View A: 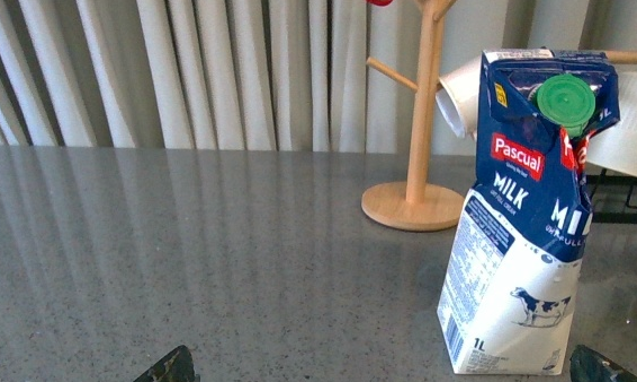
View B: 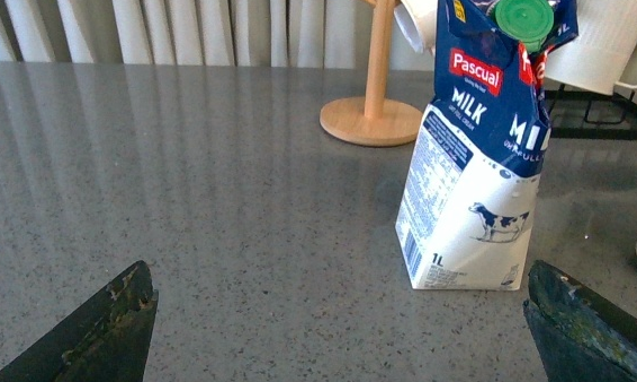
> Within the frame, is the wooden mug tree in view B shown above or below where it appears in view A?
Above.
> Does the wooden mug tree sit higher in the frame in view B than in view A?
Yes.
